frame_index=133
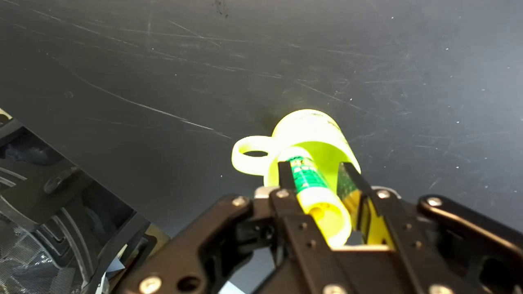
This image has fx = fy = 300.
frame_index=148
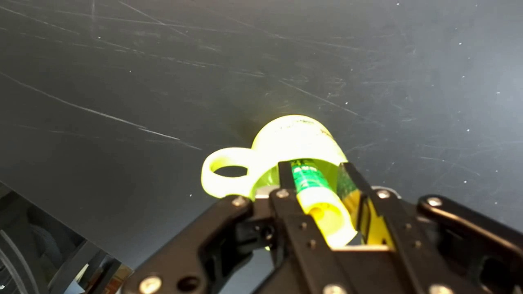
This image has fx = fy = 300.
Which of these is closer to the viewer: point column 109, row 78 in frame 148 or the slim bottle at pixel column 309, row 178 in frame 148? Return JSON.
{"result": "slim bottle at pixel column 309, row 178 in frame 148"}
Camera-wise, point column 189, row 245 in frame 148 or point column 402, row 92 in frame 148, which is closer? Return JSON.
{"result": "point column 189, row 245 in frame 148"}
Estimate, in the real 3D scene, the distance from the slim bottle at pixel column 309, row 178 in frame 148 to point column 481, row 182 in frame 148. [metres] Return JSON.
{"result_m": 0.239}
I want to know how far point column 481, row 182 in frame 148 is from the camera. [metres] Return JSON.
{"result_m": 0.304}
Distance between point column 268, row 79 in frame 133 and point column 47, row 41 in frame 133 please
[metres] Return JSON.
{"result_m": 0.249}
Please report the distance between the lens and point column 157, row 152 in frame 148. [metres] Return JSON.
{"result_m": 0.296}
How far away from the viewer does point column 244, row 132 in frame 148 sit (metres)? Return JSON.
{"result_m": 0.287}
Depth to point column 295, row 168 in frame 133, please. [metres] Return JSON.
{"result_m": 0.174}
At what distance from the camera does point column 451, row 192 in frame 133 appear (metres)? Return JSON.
{"result_m": 0.362}
